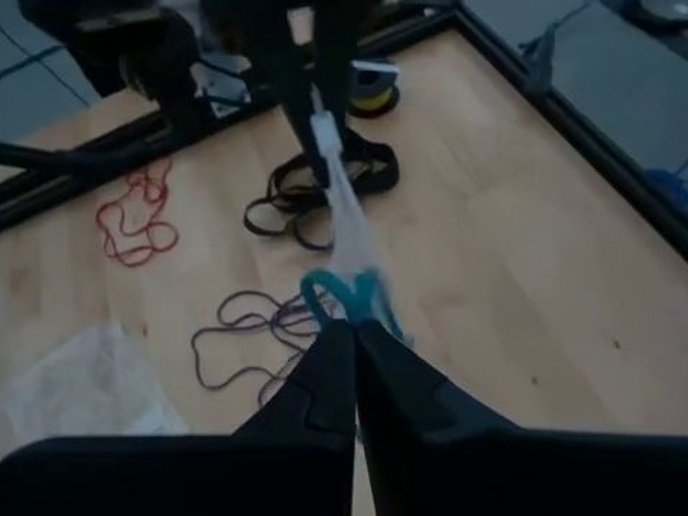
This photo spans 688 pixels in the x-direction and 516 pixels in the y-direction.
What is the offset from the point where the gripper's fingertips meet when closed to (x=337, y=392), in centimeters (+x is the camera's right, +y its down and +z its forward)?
(-0.2, 0.1, -4.0)

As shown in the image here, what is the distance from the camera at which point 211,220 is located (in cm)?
52.8

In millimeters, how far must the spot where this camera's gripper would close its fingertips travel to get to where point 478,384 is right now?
311

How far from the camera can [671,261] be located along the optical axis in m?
0.415

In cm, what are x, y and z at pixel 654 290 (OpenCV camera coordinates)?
(25.6, 2.7, 40.5)

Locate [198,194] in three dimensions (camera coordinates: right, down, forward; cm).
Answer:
(-17.7, -7.8, 55.1)

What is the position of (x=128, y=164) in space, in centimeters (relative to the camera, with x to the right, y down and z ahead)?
(-28.3, -12.3, 58.5)

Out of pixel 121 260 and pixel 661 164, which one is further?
pixel 661 164

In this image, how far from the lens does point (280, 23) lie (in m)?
0.164

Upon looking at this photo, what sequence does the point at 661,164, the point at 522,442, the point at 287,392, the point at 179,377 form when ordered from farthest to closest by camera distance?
the point at 661,164
the point at 179,377
the point at 287,392
the point at 522,442

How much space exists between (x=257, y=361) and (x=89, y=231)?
297mm

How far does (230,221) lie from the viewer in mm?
522

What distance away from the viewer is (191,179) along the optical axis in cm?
56.5

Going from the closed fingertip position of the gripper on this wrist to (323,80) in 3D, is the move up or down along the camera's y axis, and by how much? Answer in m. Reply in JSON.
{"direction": "up", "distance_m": 0.086}

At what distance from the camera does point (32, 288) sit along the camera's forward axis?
0.523 m

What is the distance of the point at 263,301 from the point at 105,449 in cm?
43.4

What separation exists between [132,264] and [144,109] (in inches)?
10.30

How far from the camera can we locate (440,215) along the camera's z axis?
1.568 feet

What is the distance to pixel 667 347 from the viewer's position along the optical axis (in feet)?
1.250

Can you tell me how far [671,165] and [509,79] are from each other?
1.001m

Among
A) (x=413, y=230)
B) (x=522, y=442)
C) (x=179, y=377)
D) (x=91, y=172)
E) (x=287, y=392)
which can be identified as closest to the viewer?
(x=522, y=442)

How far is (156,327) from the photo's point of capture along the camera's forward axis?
467mm

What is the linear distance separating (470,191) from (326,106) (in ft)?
1.105

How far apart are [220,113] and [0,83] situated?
2261mm

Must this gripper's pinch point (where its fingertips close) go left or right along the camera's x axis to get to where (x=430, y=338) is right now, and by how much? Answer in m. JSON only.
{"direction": "right", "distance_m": 0.074}

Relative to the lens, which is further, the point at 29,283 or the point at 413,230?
the point at 29,283

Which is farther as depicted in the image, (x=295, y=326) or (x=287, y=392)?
(x=295, y=326)
